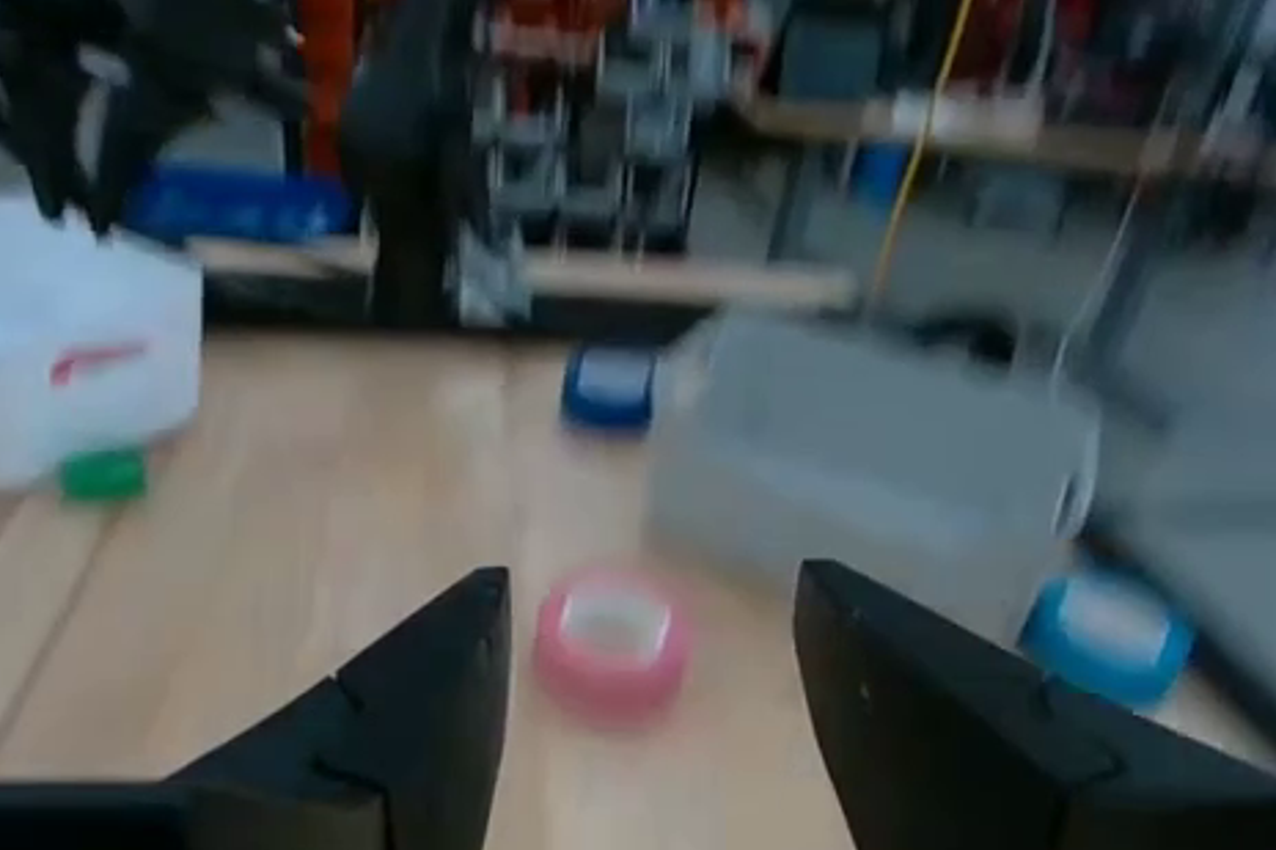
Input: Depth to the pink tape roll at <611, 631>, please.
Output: 36.8 cm
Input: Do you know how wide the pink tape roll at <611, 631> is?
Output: 6.0 cm
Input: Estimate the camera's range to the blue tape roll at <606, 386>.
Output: 53.3 cm
